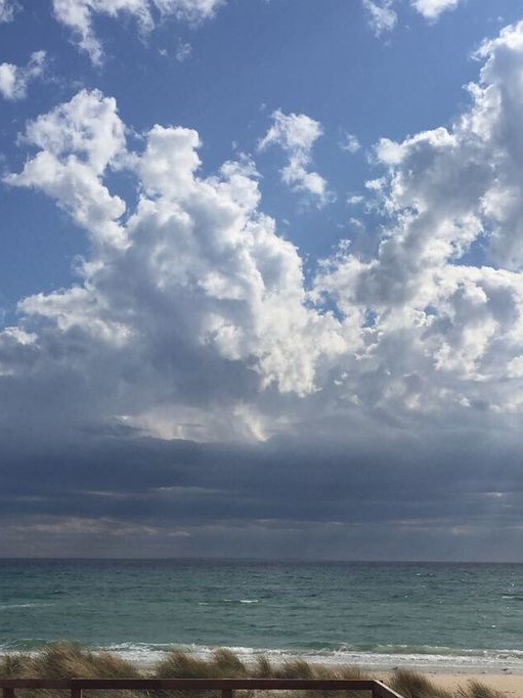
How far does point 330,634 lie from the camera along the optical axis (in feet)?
132

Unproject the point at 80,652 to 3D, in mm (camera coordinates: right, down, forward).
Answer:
(-3288, 5554, 16067)

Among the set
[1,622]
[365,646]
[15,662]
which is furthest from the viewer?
[1,622]

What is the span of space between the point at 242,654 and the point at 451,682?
9267mm

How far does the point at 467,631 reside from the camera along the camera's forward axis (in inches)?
1641

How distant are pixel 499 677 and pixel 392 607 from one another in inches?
1131

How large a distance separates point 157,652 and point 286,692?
20.1 meters

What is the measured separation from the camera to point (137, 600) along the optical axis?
2333 inches

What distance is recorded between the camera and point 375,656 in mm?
32340

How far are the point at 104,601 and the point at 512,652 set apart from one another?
103 ft

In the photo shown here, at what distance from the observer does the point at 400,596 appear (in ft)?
217

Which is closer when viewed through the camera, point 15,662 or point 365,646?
point 15,662

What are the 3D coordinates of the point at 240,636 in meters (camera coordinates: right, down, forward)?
(-0.91, 12.64, 39.13)

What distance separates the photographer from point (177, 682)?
8002mm

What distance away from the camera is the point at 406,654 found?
3298 centimetres

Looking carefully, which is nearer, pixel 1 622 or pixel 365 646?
pixel 365 646

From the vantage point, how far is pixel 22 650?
30540mm

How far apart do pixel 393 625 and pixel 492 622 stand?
5.77 m

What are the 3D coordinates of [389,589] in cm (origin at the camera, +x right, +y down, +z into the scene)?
(1063, 2013, 7546)

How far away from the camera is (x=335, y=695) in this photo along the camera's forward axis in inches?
530

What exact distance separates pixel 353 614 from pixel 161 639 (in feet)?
48.9

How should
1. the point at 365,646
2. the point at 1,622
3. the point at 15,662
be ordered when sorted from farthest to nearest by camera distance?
the point at 1,622 → the point at 365,646 → the point at 15,662
